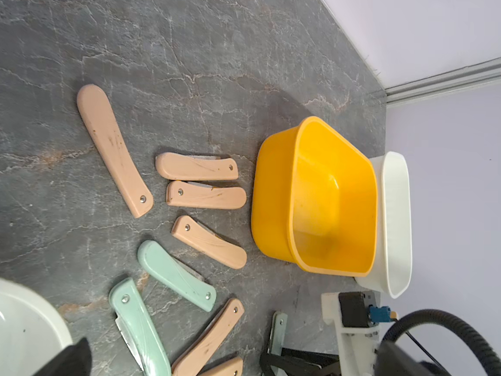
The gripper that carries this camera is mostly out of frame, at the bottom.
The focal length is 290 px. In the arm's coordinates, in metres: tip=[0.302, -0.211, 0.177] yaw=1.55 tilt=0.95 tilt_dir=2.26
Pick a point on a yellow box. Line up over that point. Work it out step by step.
Yellow box: at (313, 194)
Spot straight below the gripper: (58, 289)
Gap right in the image ≈ 0.351 m
Gap up in the image ≈ 0.084 m
Image right, in the arm's axes = (cos(yaw), sin(yaw)) = (cos(1.55), sin(1.55)) = (0.021, 1.000)
Image up, in the arm's axes = (-sin(yaw), cos(yaw)) = (-1.000, 0.021)
Move = gap right × image right + gap up × image up = 0.351 × (0.021, 1.000) + 0.084 × (-1.000, 0.021) = (-0.077, 0.353) m
Goal = tip + move = (0.302, -0.211) + (-0.077, 0.353) = (0.225, 0.142) m
Distance to move = √((-0.077)² + 0.353²) = 0.361 m
Lined up before moving (within 0.02 m)? 0.361 ≥ 0.02, so no
